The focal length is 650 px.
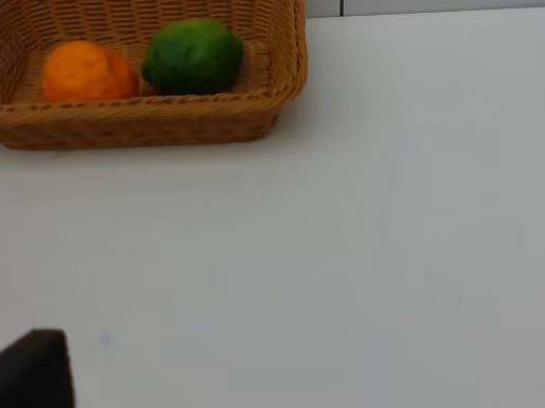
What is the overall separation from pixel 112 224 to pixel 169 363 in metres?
0.132

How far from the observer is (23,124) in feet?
1.648

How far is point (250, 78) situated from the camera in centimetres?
60.9

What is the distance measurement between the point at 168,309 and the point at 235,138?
0.168 meters

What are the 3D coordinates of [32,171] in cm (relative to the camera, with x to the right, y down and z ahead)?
(-19.7, -2.7, 54.6)

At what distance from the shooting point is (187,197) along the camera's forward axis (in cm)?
51.7

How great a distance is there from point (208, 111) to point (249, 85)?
12.2 cm

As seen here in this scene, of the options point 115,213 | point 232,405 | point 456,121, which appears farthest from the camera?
point 456,121

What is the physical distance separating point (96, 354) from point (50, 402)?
1.087ft

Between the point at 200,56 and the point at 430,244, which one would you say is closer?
the point at 430,244

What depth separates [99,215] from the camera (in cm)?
51.0

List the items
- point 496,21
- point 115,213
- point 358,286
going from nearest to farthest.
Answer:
point 358,286
point 115,213
point 496,21

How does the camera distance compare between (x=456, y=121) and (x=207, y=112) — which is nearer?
(x=207, y=112)

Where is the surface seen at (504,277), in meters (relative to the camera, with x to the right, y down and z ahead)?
(0.161, 0.051, 0.448)

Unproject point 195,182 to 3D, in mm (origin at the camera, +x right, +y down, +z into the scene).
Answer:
(-62, -18, 528)

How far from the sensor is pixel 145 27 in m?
0.645

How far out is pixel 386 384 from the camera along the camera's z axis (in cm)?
40.2

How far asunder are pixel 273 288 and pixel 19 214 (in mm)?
211

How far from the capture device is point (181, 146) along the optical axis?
0.557 meters

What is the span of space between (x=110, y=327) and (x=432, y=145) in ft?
0.964

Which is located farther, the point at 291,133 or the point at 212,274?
the point at 291,133

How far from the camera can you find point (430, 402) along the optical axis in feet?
1.286

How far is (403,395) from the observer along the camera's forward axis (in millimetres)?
396
